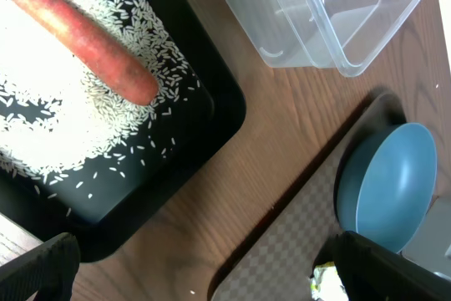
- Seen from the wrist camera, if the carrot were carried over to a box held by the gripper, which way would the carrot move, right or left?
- Right
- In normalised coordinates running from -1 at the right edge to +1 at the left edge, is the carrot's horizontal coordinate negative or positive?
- Positive
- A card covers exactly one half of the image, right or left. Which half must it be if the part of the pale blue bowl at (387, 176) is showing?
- Left
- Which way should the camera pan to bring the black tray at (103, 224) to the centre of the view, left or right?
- Left
